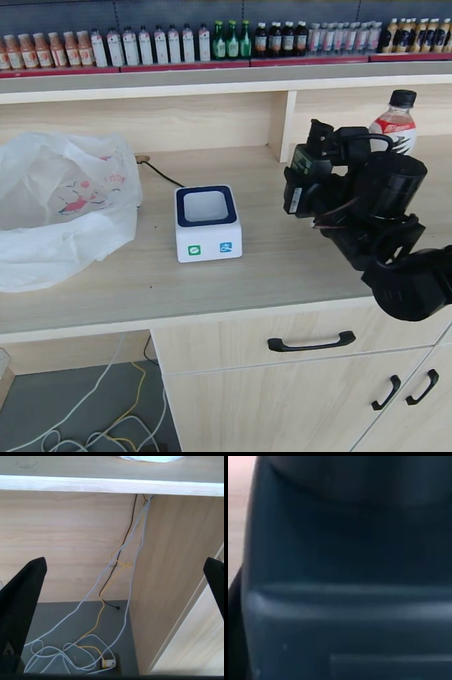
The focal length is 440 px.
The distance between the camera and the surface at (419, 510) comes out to 6.1 cm.
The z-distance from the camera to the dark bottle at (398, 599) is 5.1 cm.
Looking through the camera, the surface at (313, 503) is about 6.1 cm away.
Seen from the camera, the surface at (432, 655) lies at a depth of 5.5 cm.
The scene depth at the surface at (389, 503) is 6.1 cm.
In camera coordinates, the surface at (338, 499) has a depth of 6.2 cm.
